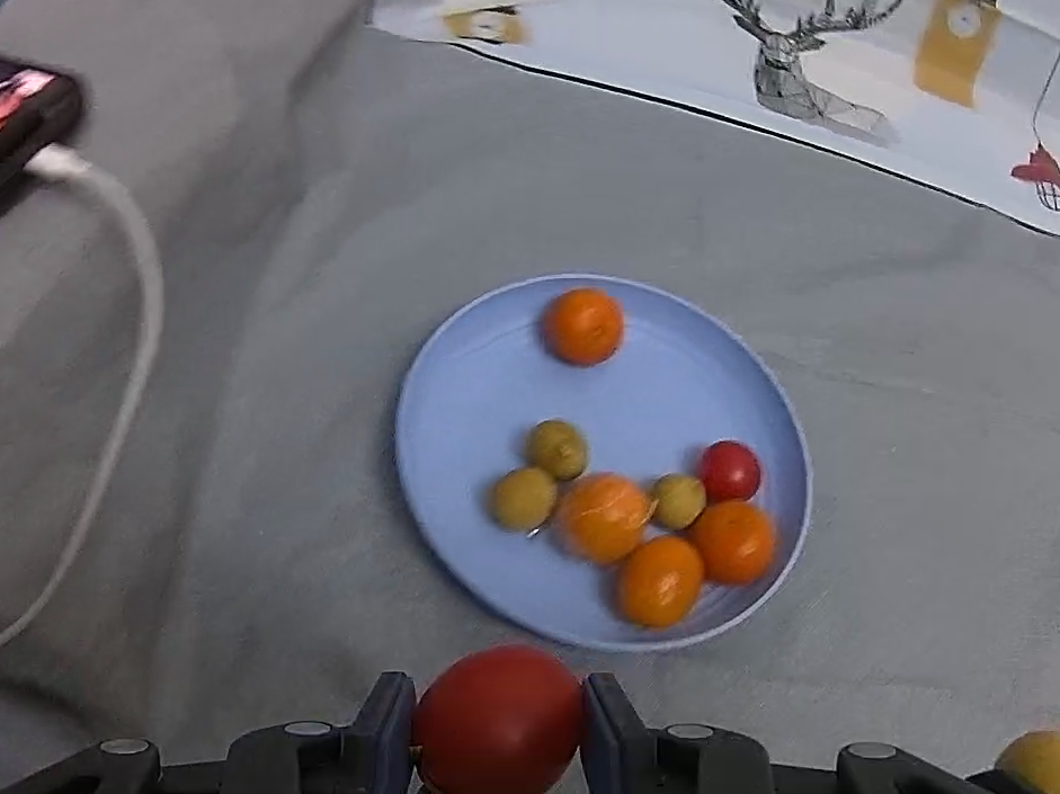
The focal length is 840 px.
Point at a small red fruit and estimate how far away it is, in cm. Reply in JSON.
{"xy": [498, 731], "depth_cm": 13.2}
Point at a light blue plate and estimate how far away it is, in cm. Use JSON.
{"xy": [679, 385], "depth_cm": 41.7}
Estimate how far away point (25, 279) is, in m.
0.24
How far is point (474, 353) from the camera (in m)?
0.40
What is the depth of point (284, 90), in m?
0.36
